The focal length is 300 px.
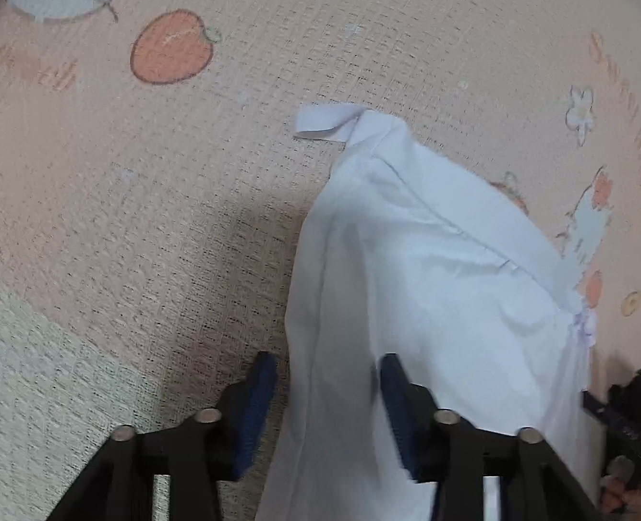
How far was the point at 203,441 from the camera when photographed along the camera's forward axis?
0.190ft

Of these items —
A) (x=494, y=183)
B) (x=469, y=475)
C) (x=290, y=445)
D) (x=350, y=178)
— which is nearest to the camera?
(x=469, y=475)

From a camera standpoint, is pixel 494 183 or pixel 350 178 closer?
pixel 350 178

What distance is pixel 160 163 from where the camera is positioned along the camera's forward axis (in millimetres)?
150

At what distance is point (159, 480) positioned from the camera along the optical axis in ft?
0.308

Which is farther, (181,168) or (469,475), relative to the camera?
(181,168)

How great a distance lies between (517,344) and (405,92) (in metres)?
0.175

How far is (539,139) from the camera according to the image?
0.167 meters

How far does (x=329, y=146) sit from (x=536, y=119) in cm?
16.2

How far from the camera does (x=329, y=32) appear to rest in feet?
0.472

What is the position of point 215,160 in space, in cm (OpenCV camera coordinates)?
(-6.1, -5.9, 15.8)

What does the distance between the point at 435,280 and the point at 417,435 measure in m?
0.094

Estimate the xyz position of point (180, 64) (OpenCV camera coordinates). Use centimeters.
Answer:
(-9.4, -13.4, 14.9)

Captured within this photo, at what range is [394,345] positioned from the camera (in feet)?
0.426

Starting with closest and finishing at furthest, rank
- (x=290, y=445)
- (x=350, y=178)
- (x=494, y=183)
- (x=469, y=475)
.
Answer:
(x=469, y=475), (x=290, y=445), (x=350, y=178), (x=494, y=183)

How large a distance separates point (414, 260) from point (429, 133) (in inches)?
3.69

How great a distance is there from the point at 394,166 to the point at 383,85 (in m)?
0.063

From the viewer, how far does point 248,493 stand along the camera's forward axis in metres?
0.110

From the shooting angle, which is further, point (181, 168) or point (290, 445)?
point (181, 168)

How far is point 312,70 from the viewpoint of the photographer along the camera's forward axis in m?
0.158

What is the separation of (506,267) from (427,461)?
14.3cm

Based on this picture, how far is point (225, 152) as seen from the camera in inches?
6.32

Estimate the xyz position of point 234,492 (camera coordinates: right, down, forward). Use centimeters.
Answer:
(-4.4, 11.6, 10.9)
